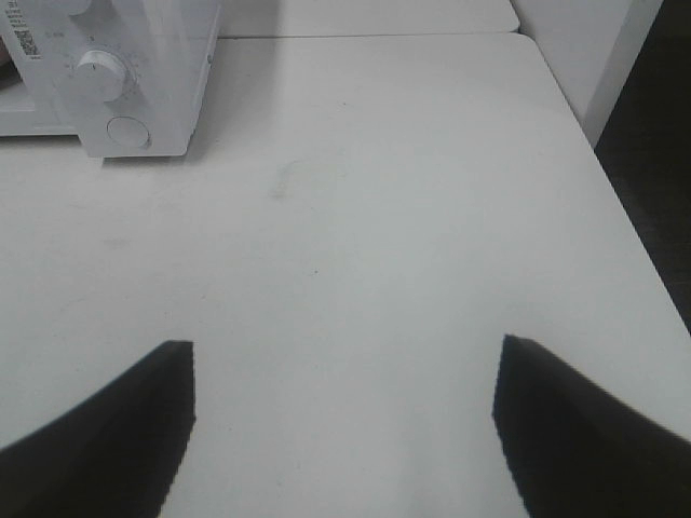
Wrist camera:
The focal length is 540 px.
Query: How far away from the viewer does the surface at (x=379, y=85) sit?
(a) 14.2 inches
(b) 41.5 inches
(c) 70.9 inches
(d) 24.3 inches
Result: (d)
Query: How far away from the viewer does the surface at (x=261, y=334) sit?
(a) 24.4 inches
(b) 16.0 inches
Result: (b)
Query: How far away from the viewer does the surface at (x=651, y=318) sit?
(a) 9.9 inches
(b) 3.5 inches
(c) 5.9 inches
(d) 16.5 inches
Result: (d)
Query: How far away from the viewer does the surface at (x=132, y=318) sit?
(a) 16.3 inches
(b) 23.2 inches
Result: (a)
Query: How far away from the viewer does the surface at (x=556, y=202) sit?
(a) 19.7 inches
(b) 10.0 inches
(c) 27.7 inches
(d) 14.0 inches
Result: (a)
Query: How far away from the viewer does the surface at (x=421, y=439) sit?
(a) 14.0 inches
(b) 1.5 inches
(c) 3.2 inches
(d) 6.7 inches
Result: (a)
